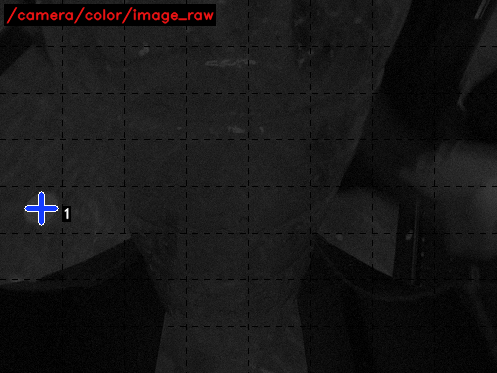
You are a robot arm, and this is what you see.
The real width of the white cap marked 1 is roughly 4.5 cm.
